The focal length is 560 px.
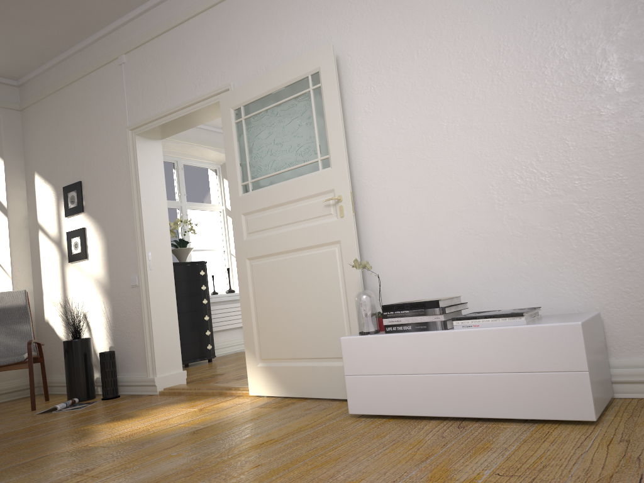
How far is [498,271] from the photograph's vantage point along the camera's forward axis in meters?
2.99

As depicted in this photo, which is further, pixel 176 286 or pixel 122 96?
pixel 176 286

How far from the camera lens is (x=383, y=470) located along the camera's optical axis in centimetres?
202

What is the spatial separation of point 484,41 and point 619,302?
5.05 feet

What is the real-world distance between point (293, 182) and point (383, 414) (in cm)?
159

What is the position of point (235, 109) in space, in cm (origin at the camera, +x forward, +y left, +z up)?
(398, 78, 95)

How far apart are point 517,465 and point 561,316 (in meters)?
0.95

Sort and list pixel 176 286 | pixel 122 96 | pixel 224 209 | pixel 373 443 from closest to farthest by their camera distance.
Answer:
pixel 373 443
pixel 122 96
pixel 176 286
pixel 224 209

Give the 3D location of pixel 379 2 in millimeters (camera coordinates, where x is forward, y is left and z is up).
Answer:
(3413, -215, 1466)

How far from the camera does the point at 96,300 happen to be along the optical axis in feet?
16.5

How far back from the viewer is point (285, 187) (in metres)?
3.66

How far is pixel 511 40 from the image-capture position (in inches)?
117

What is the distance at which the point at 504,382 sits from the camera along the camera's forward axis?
8.02 ft

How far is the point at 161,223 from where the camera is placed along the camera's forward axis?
4.83m

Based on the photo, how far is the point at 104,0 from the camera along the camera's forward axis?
4.48 meters

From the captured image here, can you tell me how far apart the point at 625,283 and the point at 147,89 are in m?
3.88

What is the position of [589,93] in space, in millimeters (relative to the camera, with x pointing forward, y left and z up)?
(2747, -1209, 733)

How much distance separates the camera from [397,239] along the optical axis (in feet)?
10.9

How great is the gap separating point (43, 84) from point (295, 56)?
322cm

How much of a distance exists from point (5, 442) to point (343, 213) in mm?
2454

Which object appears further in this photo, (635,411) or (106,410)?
(106,410)

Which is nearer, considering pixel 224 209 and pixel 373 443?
pixel 373 443

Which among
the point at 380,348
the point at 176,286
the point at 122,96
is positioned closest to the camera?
the point at 380,348
